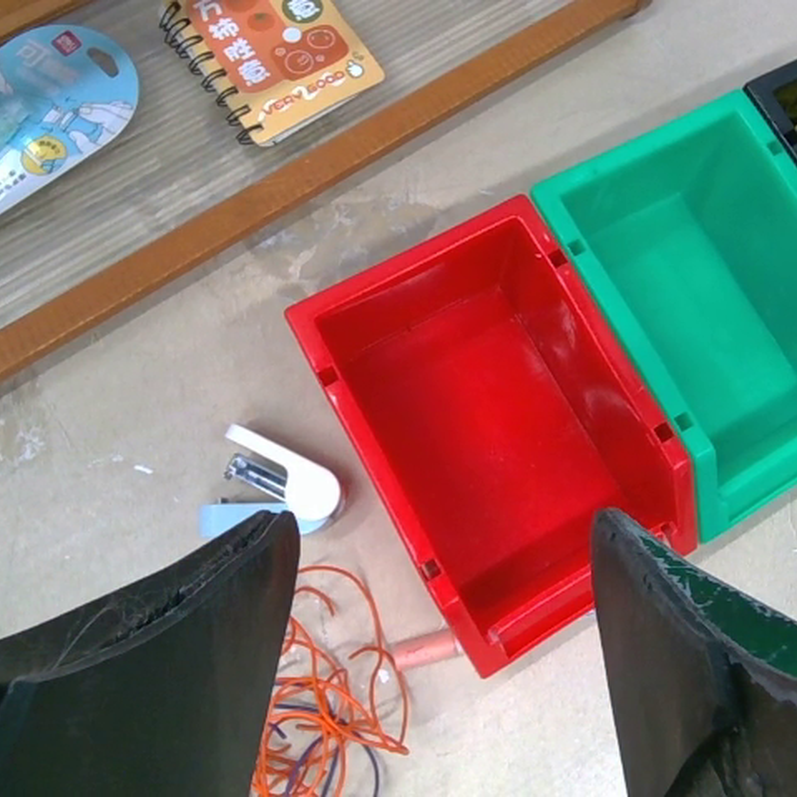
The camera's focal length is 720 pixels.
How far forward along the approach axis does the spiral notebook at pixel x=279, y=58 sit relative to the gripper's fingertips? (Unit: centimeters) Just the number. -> 30.9
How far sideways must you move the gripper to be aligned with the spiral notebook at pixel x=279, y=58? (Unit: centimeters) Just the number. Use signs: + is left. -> +9.8
